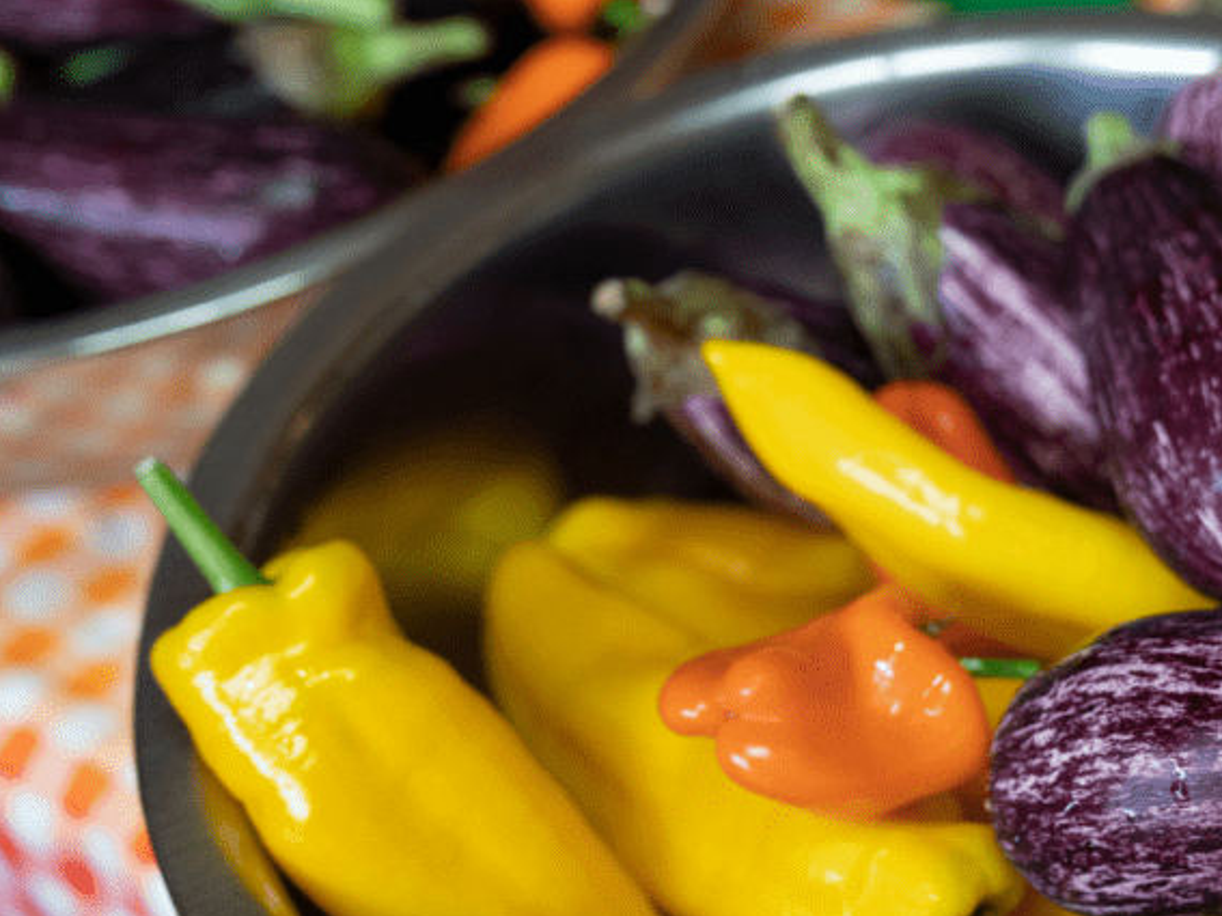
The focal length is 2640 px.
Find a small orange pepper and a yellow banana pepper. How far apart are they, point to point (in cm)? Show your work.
Small orange pepper: pixel (835, 710), depth ≈ 49.9 cm
Yellow banana pepper: pixel (723, 826), depth ≈ 52.5 cm
Gap in the image plane ≈ 3.5 cm
Depth gap = 52.5 - 49.9 = 2.6 cm
Total distance = √(gap in the image plane² + depth gap²) = √(3.5² + 2.6²) = 4.4 cm
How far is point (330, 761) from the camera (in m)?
0.503
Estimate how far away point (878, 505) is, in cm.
54.0
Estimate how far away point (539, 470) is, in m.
0.628
